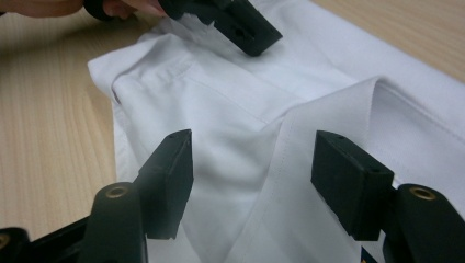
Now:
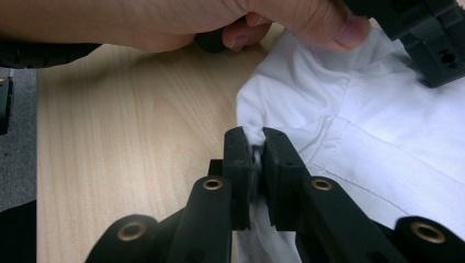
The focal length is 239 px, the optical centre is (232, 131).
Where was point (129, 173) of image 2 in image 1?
[52, 105]
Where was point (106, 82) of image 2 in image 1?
[38, 50]
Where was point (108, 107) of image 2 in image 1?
[38, 67]
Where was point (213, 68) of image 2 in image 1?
[121, 33]
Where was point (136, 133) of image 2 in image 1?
[59, 80]
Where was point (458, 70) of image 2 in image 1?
moved
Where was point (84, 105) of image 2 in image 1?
[19, 67]
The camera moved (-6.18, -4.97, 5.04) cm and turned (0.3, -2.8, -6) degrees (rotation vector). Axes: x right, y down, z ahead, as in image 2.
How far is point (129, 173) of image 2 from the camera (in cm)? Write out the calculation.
In image 1: (52, 105)
Lens distortion: small
Without the rotation = (52, 105) rotated by (-0.3, 2.8, 6) degrees = (73, 90)
Parallax in y = 90 − 173 = -83 px
Pixels from centre = 90 − 131 = -41 px
Depth = (focal length × move down − pixels from centre × move ahead) ÷ parallax = (239 × (-4.97) − (-41) × 5.04) ÷ (-83) = (-1187.83 − (-206.64)) ÷ (-83) = -981.19 ÷ (-83) = 11.8 cm
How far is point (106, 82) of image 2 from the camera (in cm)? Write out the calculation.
In image 1: (38, 50)
Lens distortion: small
Without the rotation = (38, 50) rotated by (-0.3, 2.8, 6) degrees = (66, 36)
Parallax in y = 36 − 82 = -46 px
Pixels from centre = 36 − 131 = -95 px
Depth = (focal length × move down − pixels from centre × move ahead) ÷ parallax = (239 × (-4.97) − (-95) × 5.04) ÷ (-46) = (-1187.83 − (-478.8)) ÷ (-46) = -709.03 ÷ (-46) = 15.4 cm
